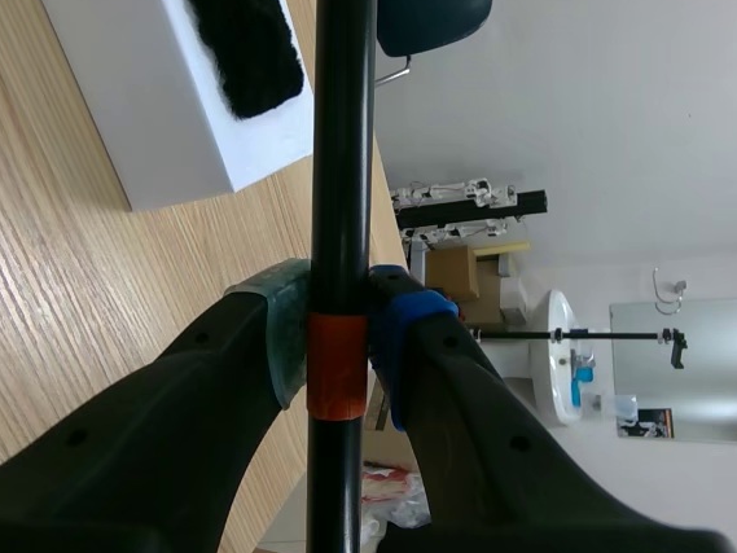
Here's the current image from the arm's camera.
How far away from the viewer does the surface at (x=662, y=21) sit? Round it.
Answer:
1.53 m
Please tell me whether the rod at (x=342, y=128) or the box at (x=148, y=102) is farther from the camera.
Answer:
The box
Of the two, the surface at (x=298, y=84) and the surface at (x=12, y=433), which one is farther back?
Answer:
The surface at (x=298, y=84)
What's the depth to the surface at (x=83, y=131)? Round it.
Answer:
0.28 m
